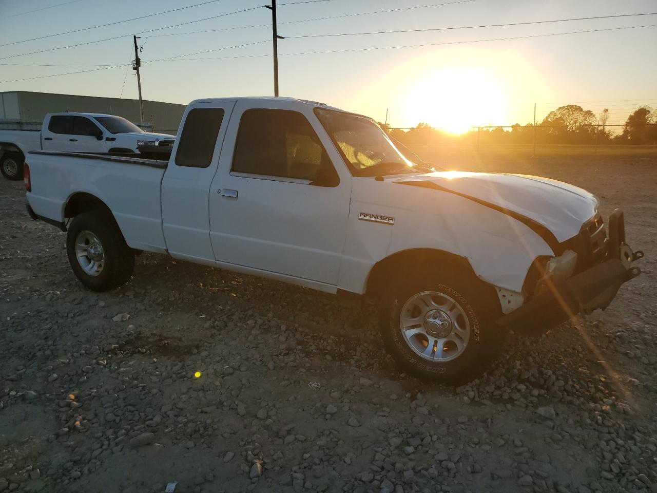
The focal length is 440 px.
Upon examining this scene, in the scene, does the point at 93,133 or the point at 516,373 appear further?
the point at 93,133

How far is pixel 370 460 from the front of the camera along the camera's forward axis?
251 cm

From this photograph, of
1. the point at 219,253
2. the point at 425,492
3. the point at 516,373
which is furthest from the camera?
the point at 219,253

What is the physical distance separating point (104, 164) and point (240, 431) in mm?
3335

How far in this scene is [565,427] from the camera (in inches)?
109

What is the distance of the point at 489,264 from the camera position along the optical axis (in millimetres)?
2803

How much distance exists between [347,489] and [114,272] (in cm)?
358

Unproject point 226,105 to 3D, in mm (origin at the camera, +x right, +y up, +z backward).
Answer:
(-937, 1296, -4027)

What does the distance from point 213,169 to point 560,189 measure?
2.95 m

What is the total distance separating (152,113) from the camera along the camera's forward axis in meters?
48.8

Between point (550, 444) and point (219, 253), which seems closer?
point (550, 444)

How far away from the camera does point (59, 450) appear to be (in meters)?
2.53

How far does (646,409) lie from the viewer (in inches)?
115

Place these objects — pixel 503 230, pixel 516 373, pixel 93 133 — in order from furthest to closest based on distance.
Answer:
pixel 93 133, pixel 516 373, pixel 503 230

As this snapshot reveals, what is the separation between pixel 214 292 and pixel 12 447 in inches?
101

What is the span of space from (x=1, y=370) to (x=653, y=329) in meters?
5.53

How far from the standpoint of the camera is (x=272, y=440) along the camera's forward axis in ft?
8.73

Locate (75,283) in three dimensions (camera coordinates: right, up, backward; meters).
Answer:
(-3.03, -0.44, -5.24)

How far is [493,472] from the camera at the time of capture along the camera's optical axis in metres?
2.41

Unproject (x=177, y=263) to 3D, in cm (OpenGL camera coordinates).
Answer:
(-207, -23, -599)

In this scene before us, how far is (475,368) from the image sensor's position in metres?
3.01

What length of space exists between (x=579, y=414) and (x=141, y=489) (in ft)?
8.86

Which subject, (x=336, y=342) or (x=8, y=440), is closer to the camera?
(x=8, y=440)
